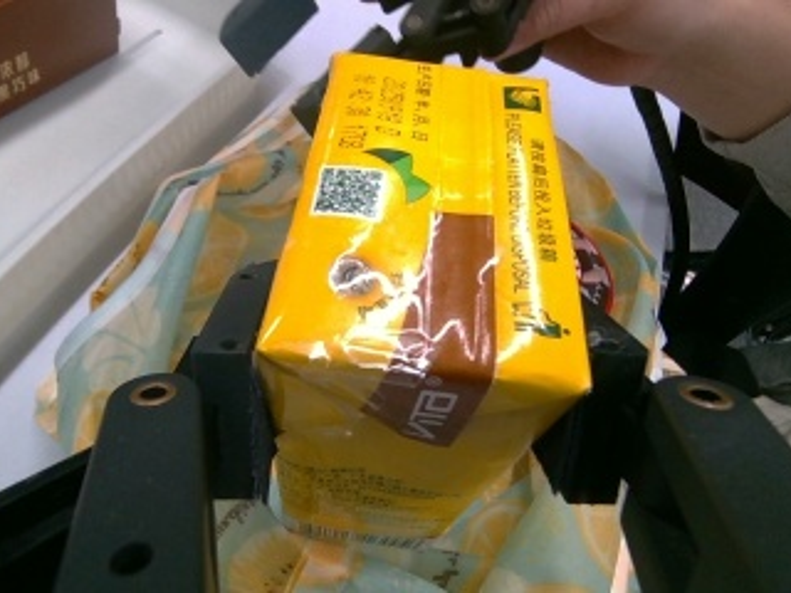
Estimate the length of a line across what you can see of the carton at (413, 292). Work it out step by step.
True size: about 4.6 cm
Edges: (265, 314), (575, 270)
Apparent size = sqrt((575 - 265)^2 + (314 - 270)^2) = 313 px
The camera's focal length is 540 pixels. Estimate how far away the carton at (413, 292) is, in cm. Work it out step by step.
Distance = focal length * true size / apparent size = 540 * 4.6 / 313 = 7.9 cm
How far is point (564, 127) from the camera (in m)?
0.393
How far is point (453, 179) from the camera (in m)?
0.087
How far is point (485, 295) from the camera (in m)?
0.076
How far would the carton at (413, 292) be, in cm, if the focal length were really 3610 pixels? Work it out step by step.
Distance = focal length * true size / apparent size = 3610 * 4.6 / 313 = 53.1 cm
